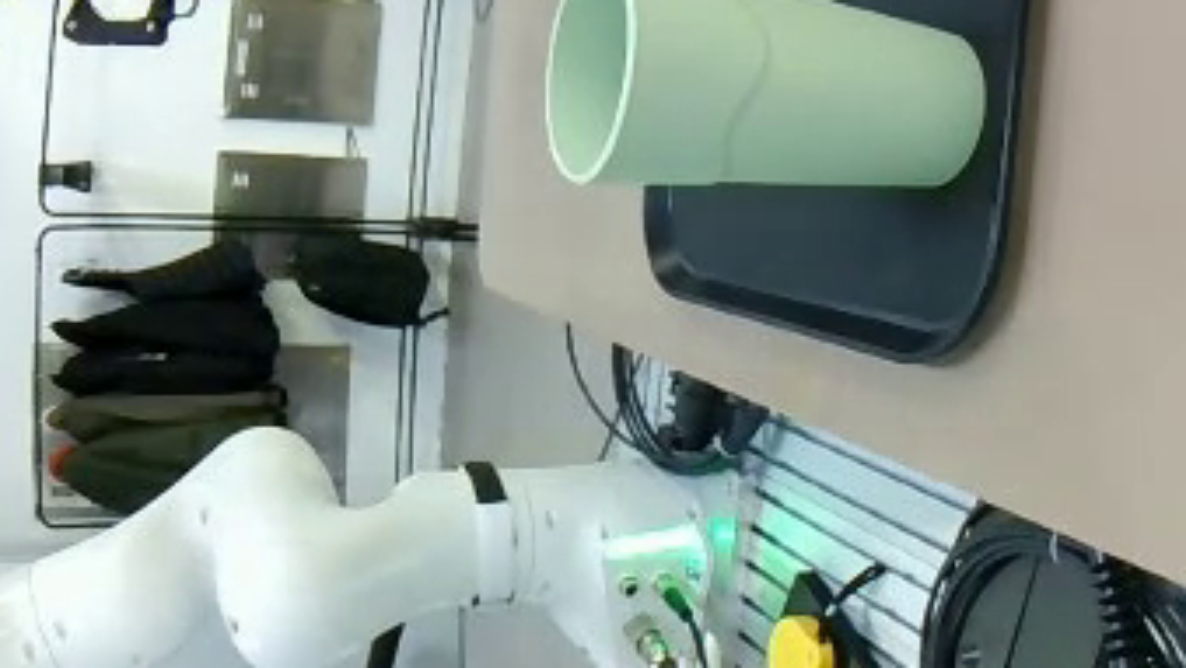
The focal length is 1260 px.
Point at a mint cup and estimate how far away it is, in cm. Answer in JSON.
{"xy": [764, 71], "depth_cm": 43.9}
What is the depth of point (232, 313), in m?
3.68
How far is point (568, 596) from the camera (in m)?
0.99
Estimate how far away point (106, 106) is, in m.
3.60
